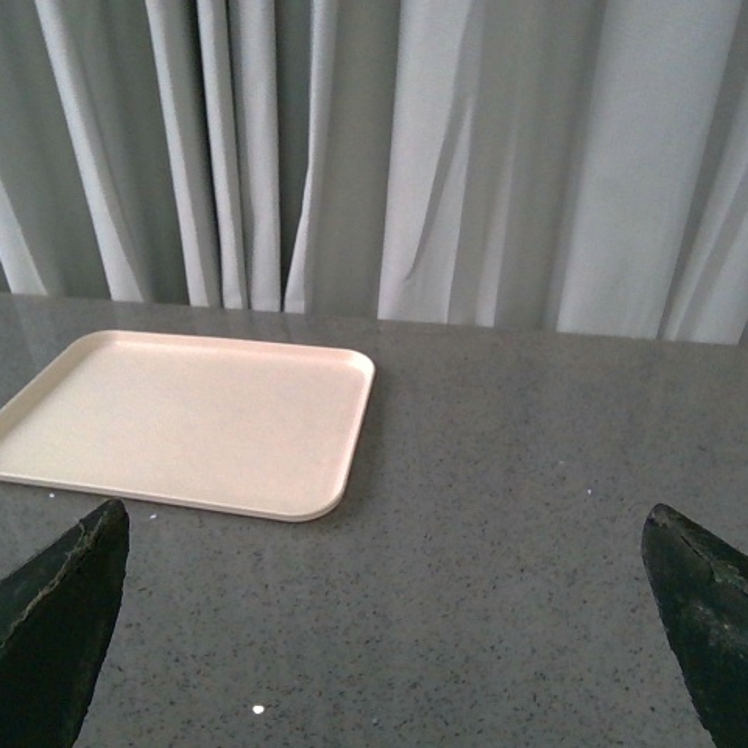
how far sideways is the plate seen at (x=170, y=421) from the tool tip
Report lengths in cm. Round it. left: 15
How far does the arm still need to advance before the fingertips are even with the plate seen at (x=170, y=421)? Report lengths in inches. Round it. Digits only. 14
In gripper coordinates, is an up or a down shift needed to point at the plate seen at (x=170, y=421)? down
